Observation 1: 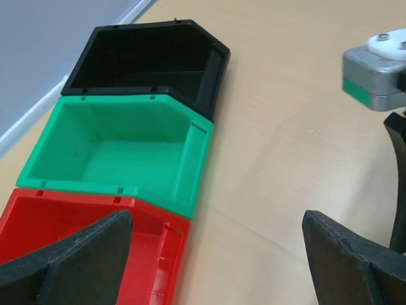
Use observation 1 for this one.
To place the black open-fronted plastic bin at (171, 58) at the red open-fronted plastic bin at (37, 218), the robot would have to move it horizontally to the left in the image.
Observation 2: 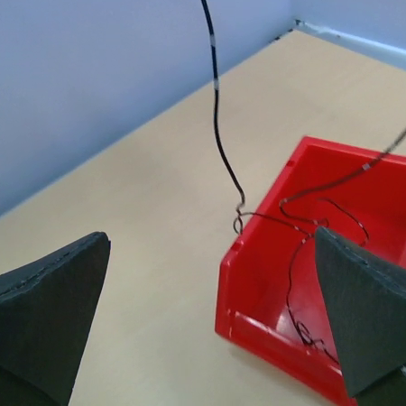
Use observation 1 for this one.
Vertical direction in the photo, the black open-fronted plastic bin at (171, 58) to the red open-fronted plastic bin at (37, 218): down.
